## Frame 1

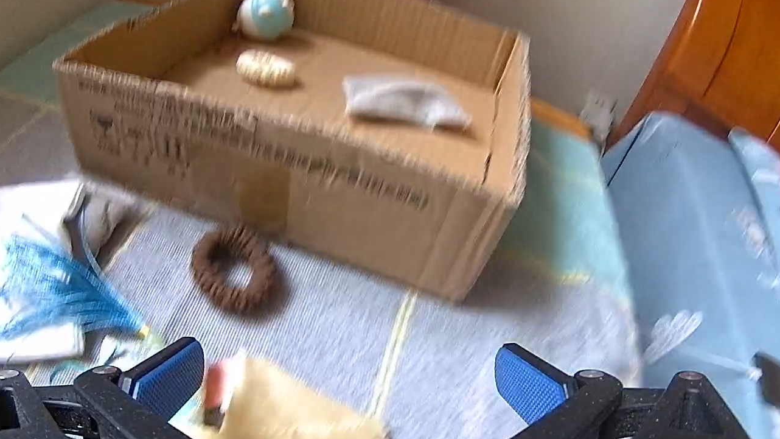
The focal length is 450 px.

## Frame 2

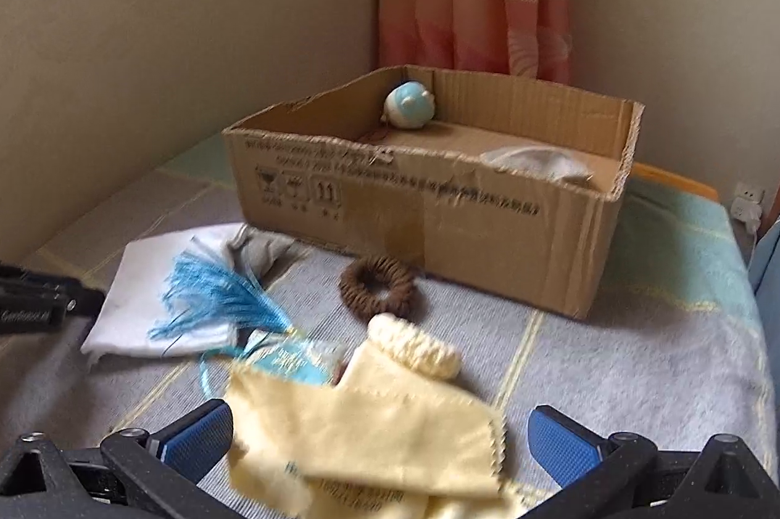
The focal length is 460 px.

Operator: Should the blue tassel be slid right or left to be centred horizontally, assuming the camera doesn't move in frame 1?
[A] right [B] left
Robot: A
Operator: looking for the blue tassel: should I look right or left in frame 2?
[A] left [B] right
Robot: A
